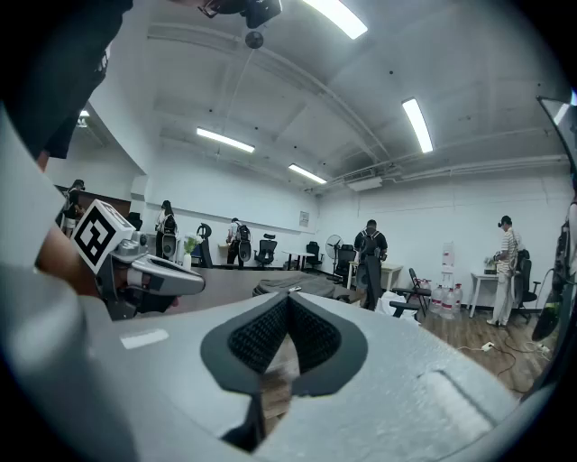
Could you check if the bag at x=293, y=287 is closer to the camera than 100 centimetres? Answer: yes
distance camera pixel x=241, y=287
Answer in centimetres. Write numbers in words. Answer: seventy-six centimetres
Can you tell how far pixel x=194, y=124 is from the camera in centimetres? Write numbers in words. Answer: two hundred thirty centimetres
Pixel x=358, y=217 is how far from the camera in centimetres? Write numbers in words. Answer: three hundred eighty-nine centimetres
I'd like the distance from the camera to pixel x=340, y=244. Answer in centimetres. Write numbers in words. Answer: four hundred four centimetres
